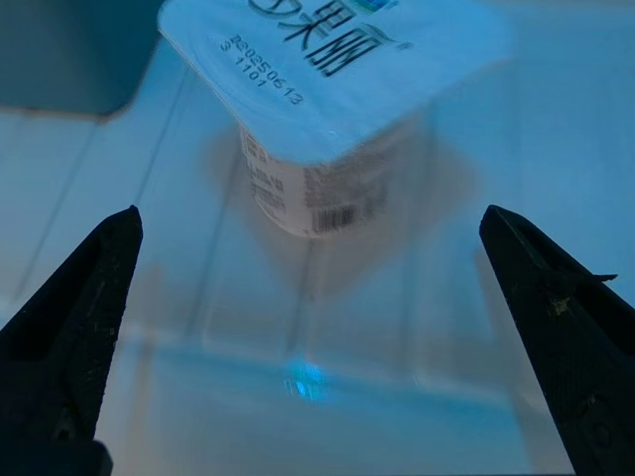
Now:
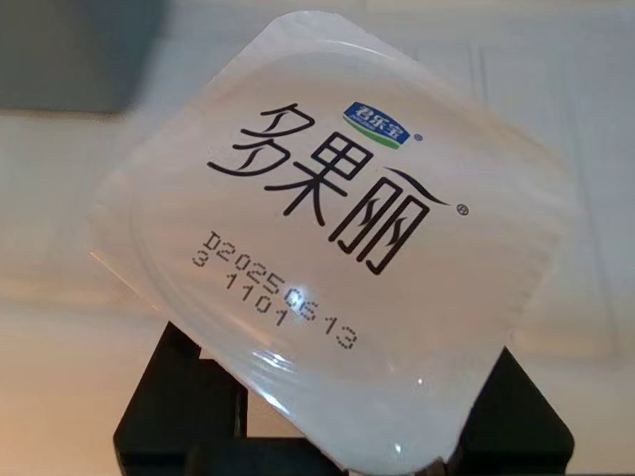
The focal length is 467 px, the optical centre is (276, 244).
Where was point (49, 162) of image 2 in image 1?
[34, 165]
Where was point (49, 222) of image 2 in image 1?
[27, 230]
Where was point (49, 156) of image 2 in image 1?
[34, 159]
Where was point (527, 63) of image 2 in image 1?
[559, 78]
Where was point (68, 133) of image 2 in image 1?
[56, 134]
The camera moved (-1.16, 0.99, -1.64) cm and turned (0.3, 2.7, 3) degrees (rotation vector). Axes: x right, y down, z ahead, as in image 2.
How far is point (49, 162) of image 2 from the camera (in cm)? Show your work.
Same point in image 1: (34, 165)
Lens distortion: small
Corrected for the turn = (34, 165) rotated by (-0.3, -2.7, -3) degrees = (2, 179)
Shift in x = 2 - 49 = -47 px
Pixels from centre = 2 - 276 = -274 px
Depth = (focal length * move right - pixels from centre * move ahead) / shift = (467 * (-1.16) - (-274) * (-1.64)) / (-47) = (-541.72 - 449.36) / (-47) = -991.08 / (-47) = 21.1 cm
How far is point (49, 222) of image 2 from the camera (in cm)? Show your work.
Same point in image 1: (27, 230)
Lens distortion: small
Corrected for the turn = (27, 230) rotated by (-0.3, -2.7, -3) degrees = (-2, 246)
Shift in x = -2 - 49 = -51 px
Pixels from centre = -2 - 276 = -278 px
Depth = (focal length * move right - pixels from centre * move ahead) / shift = (467 * (-1.16) - (-278) * (-1.64)) / (-51) = (-541.72 - 455.92) / (-51) = -997.64 / (-51) = 19.6 cm
